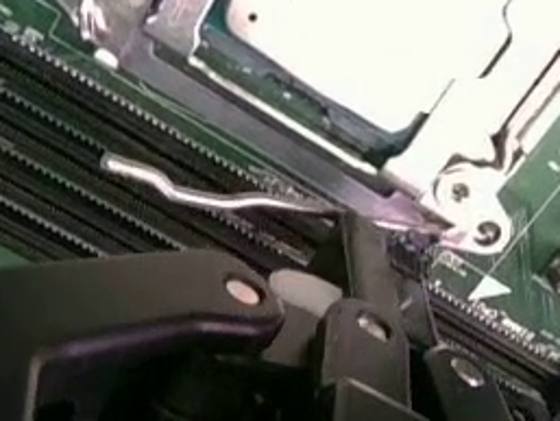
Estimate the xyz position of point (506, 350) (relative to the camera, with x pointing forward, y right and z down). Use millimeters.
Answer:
(180, 48, 30)

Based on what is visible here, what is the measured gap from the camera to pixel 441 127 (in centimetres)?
15.9

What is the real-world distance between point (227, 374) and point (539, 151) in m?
0.089

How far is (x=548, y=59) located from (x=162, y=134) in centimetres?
7.1

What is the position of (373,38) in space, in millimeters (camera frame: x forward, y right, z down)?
(153, 16, -29)

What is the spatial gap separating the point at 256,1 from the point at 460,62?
3.7 centimetres

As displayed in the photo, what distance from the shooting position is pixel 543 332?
0.181 meters

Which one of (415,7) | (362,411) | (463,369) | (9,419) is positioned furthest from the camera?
(415,7)

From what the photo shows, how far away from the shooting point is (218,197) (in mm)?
171

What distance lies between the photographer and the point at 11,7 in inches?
6.30

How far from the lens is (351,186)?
0.555 feet

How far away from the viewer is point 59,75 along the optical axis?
162 mm

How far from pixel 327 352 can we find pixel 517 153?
0.236 feet

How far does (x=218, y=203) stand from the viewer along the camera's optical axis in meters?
0.171

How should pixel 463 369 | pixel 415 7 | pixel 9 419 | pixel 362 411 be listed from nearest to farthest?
1. pixel 9 419
2. pixel 362 411
3. pixel 463 369
4. pixel 415 7

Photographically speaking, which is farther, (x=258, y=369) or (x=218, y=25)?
(x=218, y=25)

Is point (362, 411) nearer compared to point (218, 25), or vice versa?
point (362, 411)

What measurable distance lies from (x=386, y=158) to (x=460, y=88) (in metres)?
0.019

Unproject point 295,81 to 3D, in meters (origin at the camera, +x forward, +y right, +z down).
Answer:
(0.158, 0.003, -0.023)

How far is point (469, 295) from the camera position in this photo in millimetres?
179

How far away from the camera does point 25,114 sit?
164mm

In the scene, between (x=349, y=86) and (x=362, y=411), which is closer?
(x=362, y=411)
